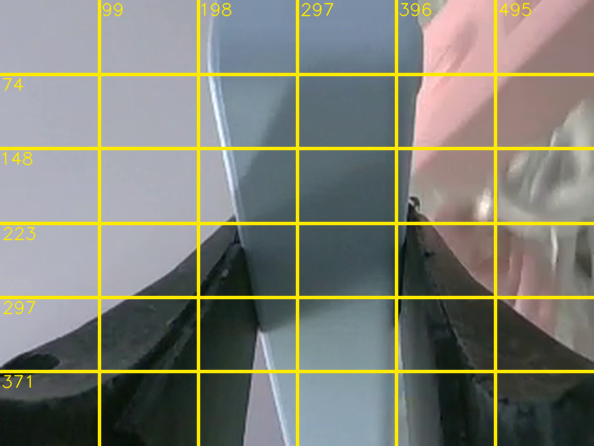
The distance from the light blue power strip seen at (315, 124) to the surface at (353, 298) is 4 centimetres.
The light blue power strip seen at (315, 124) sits 11 centimetres from the camera.
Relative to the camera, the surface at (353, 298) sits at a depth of 13 centimetres.
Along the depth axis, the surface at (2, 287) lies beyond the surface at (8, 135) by 22 centimetres.
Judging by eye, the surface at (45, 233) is 56 centimetres from the camera.
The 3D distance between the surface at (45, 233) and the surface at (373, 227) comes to 49 centimetres.
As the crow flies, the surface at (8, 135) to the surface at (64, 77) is 6 centimetres.
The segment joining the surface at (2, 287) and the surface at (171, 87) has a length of 30 centimetres.
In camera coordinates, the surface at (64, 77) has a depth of 39 centimetres.
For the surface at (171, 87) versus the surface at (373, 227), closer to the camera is the surface at (373, 227).
